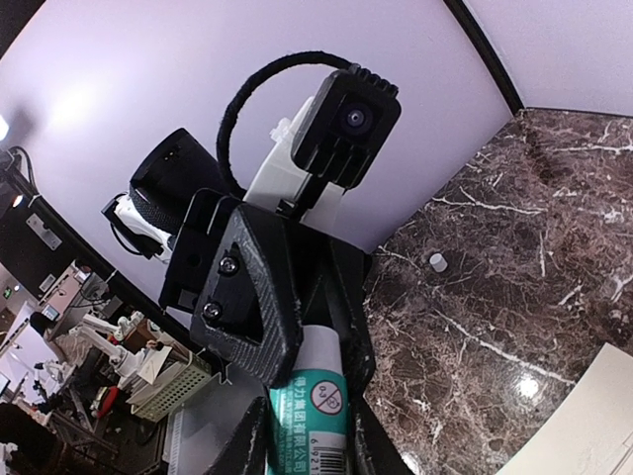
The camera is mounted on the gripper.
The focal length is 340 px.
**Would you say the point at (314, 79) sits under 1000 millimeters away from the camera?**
yes

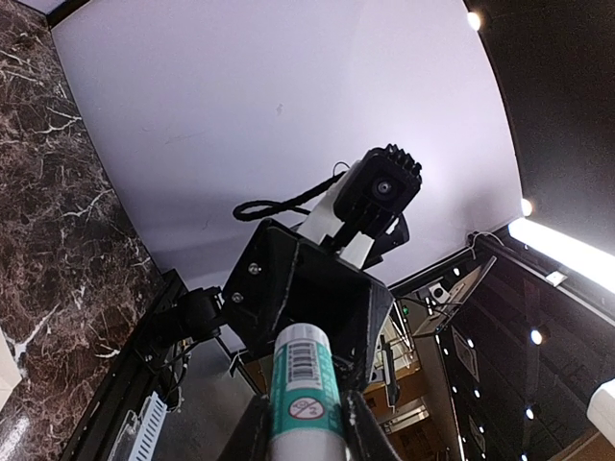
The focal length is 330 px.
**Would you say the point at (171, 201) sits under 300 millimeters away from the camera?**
no

